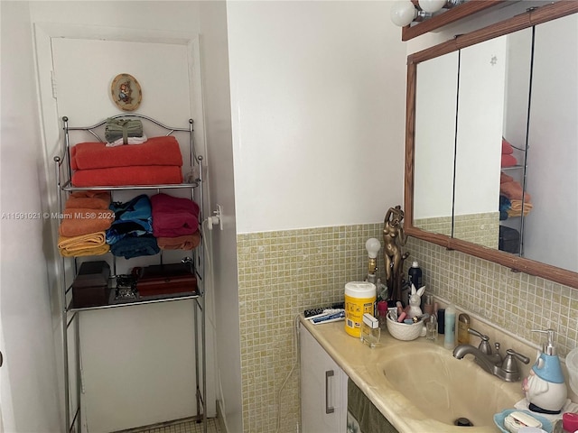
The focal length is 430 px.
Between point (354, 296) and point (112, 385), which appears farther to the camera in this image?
point (112, 385)

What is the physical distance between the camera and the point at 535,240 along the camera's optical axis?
1.09 m

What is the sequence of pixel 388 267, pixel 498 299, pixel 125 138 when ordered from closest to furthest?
1. pixel 498 299
2. pixel 388 267
3. pixel 125 138

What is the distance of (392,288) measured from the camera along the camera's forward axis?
166cm

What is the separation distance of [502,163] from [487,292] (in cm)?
42

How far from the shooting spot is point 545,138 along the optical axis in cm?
106

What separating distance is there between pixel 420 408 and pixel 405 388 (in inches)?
3.0

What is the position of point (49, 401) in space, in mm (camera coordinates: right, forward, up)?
(-1015, 1833, -785)

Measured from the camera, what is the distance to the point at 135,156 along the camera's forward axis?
1857mm

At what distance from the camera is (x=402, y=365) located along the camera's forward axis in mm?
1372

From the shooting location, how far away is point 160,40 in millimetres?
2100

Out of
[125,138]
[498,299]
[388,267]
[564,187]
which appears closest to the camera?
[564,187]

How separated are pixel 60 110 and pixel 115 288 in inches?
34.2

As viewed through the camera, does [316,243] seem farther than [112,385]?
No

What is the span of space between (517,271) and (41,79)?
80.8 inches

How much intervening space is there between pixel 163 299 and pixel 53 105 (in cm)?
102

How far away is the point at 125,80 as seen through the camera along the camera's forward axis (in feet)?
6.79

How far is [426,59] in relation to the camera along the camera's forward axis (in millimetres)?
1402

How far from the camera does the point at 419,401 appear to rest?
1.33 m

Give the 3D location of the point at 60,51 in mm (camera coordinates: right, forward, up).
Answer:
(-1044, 1983, 755)

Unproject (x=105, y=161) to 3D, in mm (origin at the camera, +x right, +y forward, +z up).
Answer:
(-777, 1831, 231)

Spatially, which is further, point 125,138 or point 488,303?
point 125,138

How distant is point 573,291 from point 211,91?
1.55m
